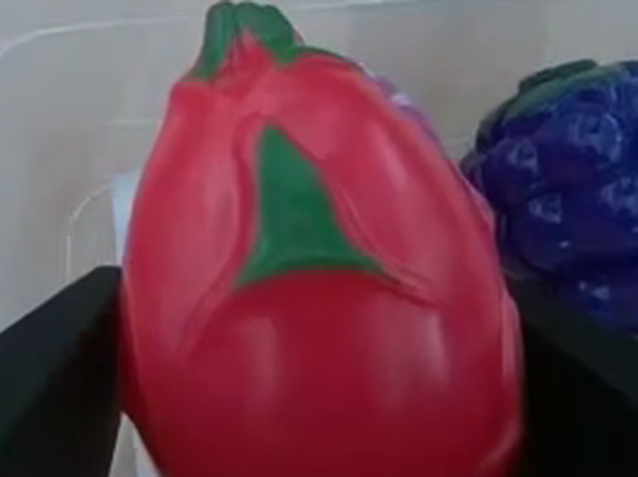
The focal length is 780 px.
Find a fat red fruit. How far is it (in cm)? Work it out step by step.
Pixel: (319, 336)
Edge pixels: (121, 302), (514, 302)
Span in the image = 514 − 121 = 393 px
Physical span ≈ 4.1 cm
Depth = focal length × physical span / span in the image = 780 × 4.1 / 393 = 8.1 cm
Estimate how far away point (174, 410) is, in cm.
7.7
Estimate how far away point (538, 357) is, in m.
0.085
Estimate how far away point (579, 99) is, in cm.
12.9
